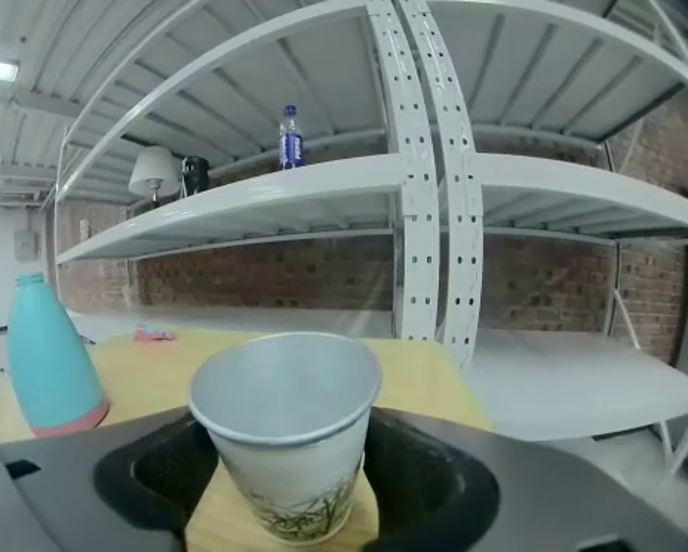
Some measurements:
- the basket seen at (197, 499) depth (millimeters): Can't see any basket.
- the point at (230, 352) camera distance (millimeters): 87
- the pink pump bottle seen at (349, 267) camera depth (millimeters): Not found.
